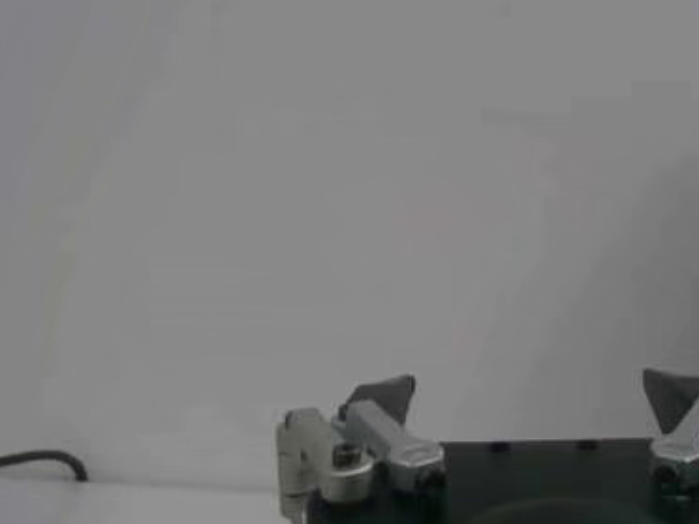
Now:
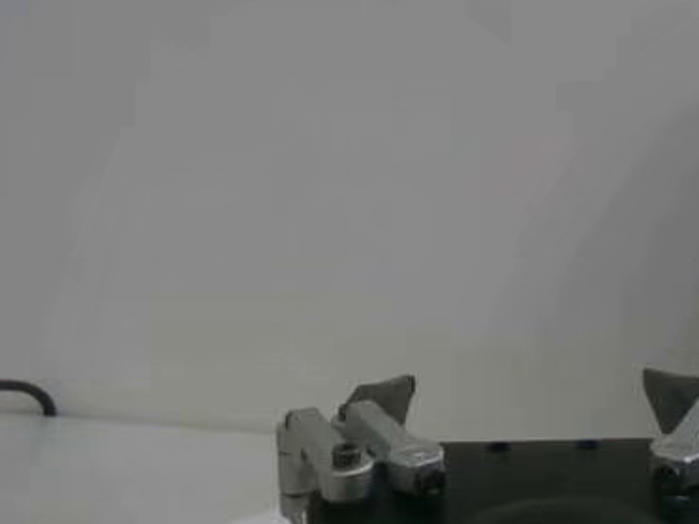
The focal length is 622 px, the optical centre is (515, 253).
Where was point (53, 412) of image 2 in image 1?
[85, 477]
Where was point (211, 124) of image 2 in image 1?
[223, 209]
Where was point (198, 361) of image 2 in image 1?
[213, 427]
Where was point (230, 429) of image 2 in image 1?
[242, 490]
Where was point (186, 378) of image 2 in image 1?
[203, 443]
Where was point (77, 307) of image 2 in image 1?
[106, 380]
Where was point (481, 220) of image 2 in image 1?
[476, 284]
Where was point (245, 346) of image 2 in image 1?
[256, 411]
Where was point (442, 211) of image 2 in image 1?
[438, 277]
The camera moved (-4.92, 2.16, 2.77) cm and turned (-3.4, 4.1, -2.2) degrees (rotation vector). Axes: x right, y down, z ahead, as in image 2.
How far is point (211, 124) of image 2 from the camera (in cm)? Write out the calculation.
Same point in image 1: (223, 209)
Lens distortion: small
Without the rotation = (223, 209) rotated by (3.4, -4.1, 2.2) degrees = (167, 157)
Shift in x = 167 - 211 = -44 px
Pixels from centre = 167 - 515 = -348 px
Depth = (focal length × move right - pixels from centre × move ahead) / shift = (622 × (-4.92) - (-348) × 2.77) / (-44) = (-3060.24 - (-963.96)) / (-44) = -2096.28 / (-44) = 47.6 cm
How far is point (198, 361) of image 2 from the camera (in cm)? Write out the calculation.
Same point in image 1: (213, 427)
Lens distortion: small
Without the rotation = (213, 427) rotated by (3.4, -4.1, 2.2) degrees = (155, 381)
Shift in x = 155 - 198 = -43 px
Pixels from centre = 155 - 515 = -360 px
Depth = (focal length × move right - pixels from centre × move ahead) / shift = (622 × (-4.92) - (-360) × 2.77) / (-43) = (-3060.24 - (-997.2)) / (-43) = -2063.04 / (-43) = 48.0 cm
